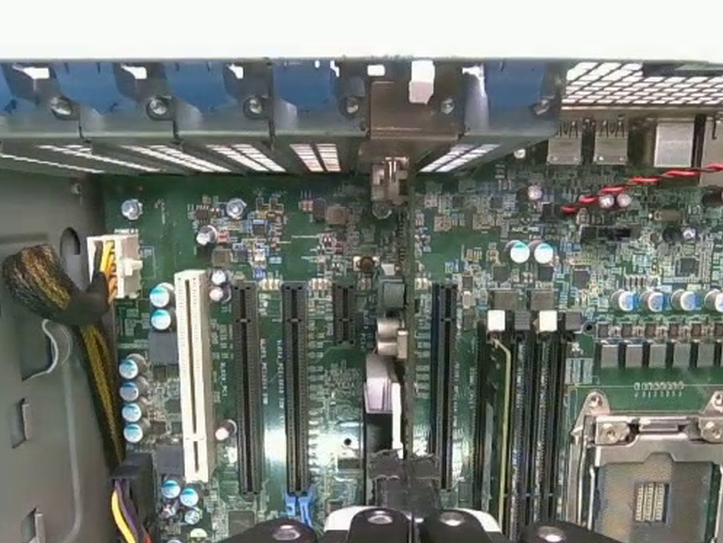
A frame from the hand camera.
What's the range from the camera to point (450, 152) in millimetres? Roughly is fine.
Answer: Around 155 millimeters.
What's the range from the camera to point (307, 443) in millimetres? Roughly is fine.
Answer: Around 242 millimeters.
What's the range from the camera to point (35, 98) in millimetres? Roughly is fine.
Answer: Around 121 millimeters.
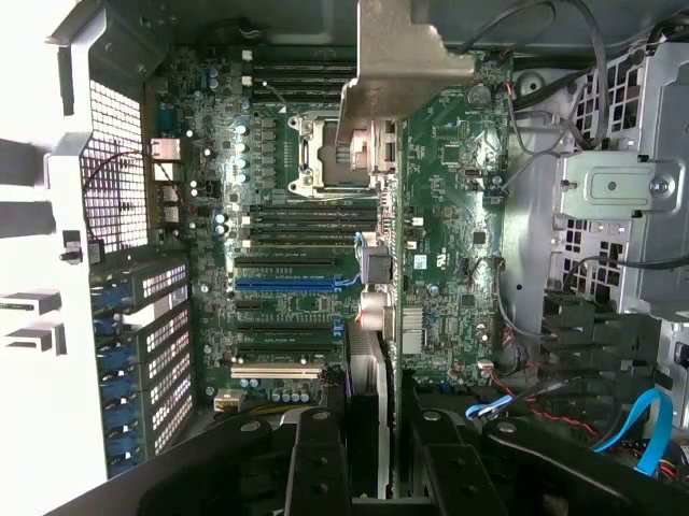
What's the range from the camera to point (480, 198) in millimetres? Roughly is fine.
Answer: Around 381 millimeters.
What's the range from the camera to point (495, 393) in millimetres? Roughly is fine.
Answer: Around 391 millimeters.
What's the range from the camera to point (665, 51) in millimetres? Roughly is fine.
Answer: Around 293 millimeters.
